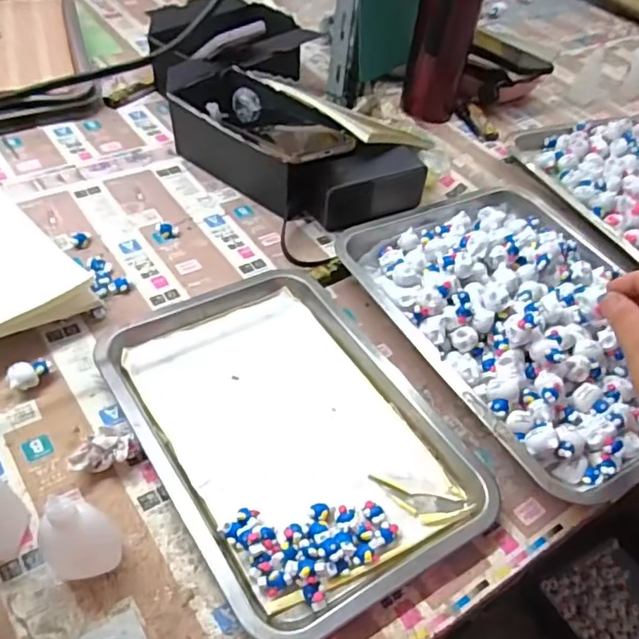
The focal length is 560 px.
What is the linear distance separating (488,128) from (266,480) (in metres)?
0.59

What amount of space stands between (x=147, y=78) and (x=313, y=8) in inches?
11.78

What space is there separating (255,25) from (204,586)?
0.67 meters

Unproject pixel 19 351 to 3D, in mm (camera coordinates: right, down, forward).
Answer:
(-258, 33, 491)

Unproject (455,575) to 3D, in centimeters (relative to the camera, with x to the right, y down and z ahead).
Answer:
(9.7, 18.4, 36.8)

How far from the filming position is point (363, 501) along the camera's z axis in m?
0.40

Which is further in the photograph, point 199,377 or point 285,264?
point 285,264

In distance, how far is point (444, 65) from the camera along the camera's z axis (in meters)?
0.77

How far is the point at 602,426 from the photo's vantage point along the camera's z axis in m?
0.43

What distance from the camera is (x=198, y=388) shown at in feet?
1.55

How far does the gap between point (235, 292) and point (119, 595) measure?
0.29 metres

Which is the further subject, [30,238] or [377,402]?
[30,238]

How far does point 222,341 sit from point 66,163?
1.156 ft

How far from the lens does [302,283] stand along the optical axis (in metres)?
0.55

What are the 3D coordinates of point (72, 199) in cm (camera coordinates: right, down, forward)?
(-27.2, -12.4, 65.9)

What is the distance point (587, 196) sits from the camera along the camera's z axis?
0.66 metres

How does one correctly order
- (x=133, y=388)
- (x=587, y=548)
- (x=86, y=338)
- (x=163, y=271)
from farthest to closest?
(x=587, y=548), (x=163, y=271), (x=86, y=338), (x=133, y=388)

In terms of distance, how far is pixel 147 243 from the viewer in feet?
2.01

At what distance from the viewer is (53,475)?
1.322ft

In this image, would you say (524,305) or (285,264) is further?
(285,264)

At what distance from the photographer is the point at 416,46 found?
0.77 m

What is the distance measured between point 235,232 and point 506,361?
32.4 centimetres

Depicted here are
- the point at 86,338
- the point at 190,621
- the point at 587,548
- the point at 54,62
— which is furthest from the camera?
the point at 587,548
